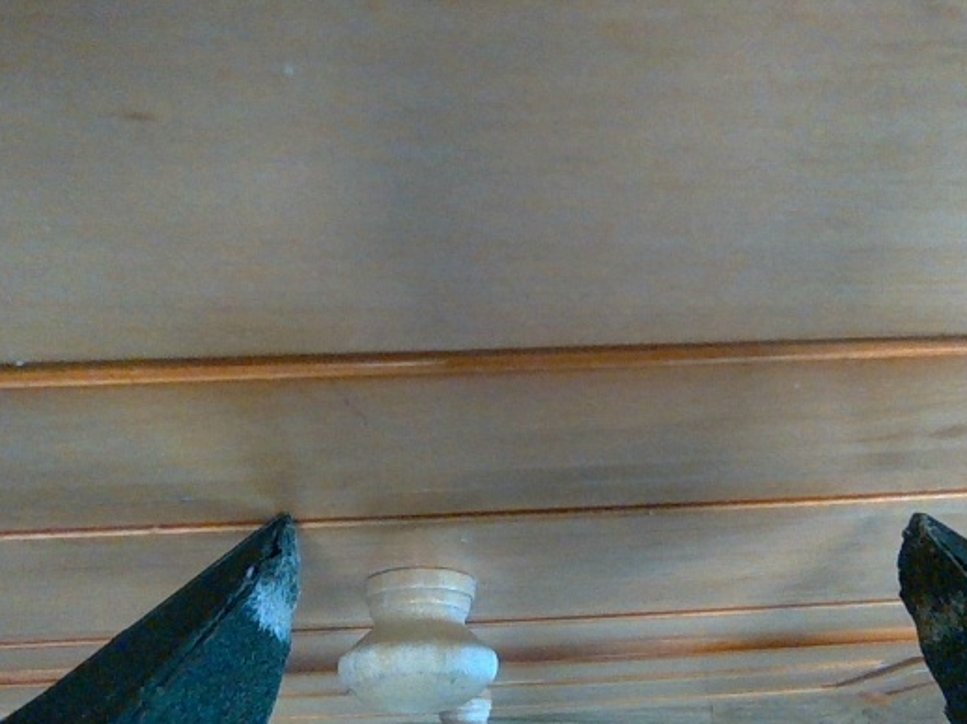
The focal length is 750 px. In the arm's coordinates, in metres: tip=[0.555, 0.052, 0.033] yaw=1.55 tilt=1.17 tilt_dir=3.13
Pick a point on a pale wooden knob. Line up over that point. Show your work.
Pale wooden knob: pixel (417, 659)
Spot straight below the gripper: (580, 526)
Gap right in the picture ≈ -0.024 m
Gap up in the picture ≈ -0.011 m
Picture right, in the arm's axes = (cos(yaw), sin(yaw)) = (cos(1.55), sin(1.55)) = (0.021, 1.000)
Picture up, in the arm's axes = (-sin(yaw), cos(yaw)) = (-1.000, 0.021)
Move = gap right · picture right + gap up · picture up = -0.024 · (0.021, 1.000) + (-0.011) · (-1.000, 0.021) = (0.010, -0.024) m
Target = tip + move = (0.555, 0.052) + (0.010, -0.024) = (0.565, 0.028) m
Distance to move = √(0.010² + (-0.024)²) = 0.026 m
Lined up before moving (within 0.02 m)? 0.026 ≥ 0.02, so no
